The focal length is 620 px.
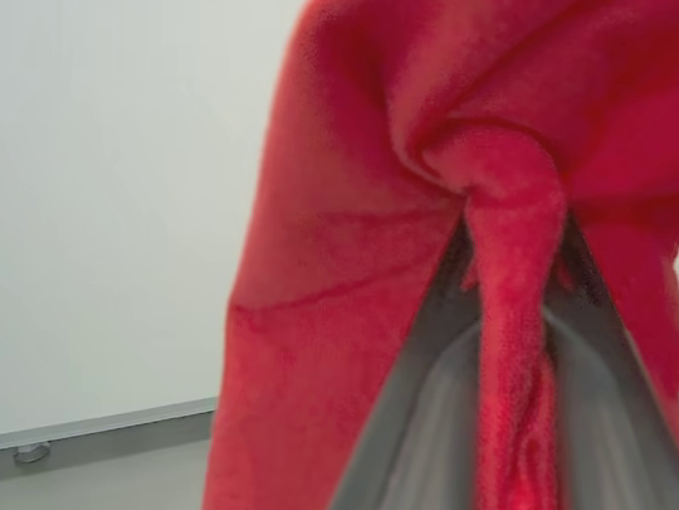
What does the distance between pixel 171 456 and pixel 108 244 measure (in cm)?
32.5

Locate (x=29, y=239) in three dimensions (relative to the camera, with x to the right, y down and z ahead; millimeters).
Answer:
(-344, -19, 800)

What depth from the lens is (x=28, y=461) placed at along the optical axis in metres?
0.953

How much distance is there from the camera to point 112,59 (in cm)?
73.9

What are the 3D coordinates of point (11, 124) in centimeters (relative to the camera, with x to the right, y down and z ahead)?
(-34.2, -14.2, 74.7)

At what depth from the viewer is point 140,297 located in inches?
33.73

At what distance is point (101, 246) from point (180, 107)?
19.2 cm

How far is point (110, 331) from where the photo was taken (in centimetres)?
86.6

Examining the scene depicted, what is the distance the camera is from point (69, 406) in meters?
0.894

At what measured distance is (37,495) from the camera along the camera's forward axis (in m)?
0.898

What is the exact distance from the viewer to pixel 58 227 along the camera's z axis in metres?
0.801

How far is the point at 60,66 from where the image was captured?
733mm

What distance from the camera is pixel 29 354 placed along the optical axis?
854mm

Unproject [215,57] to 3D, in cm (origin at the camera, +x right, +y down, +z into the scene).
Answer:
(-13.9, -23.0, 75.8)
